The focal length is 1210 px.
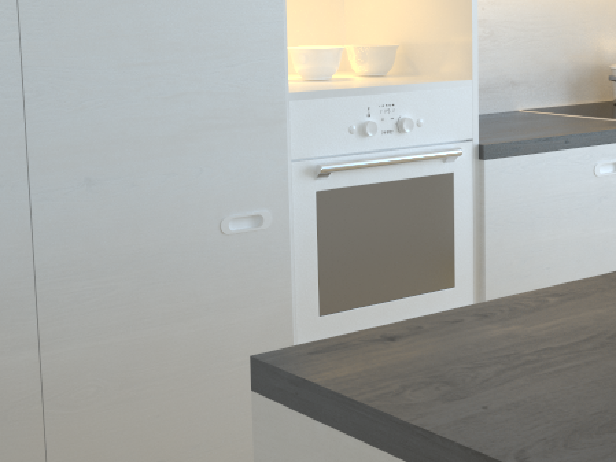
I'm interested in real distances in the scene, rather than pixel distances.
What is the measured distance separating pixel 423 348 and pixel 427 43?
1978 millimetres

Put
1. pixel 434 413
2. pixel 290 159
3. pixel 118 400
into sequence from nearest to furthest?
1. pixel 434 413
2. pixel 118 400
3. pixel 290 159

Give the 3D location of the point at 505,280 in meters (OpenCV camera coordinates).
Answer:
(0.53, 0.13, 3.24)

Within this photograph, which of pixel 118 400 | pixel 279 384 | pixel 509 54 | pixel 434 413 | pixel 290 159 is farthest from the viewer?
pixel 509 54

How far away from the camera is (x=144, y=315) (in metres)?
2.65

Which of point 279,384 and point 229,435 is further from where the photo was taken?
point 229,435

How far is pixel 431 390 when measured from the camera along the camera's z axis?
1.23 m

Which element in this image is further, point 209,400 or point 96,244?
point 209,400

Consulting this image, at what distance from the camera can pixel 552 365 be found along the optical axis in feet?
4.21

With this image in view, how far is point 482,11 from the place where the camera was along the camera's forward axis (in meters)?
3.83

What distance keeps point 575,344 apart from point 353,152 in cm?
163

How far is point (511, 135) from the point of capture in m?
3.32

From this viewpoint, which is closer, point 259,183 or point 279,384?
point 279,384

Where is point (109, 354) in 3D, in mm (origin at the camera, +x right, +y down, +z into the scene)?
(-410, 256, 2620)

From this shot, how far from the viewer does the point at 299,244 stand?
287 centimetres

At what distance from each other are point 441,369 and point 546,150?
206 centimetres

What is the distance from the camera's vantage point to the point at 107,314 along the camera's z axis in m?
2.60

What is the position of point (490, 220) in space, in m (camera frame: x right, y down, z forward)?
(0.48, -0.03, 3.17)

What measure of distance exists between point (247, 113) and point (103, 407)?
0.70 metres

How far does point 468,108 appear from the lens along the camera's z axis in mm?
3102

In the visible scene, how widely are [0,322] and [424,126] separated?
44.6 inches

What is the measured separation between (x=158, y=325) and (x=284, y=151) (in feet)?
1.57

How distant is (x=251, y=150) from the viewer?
2737mm
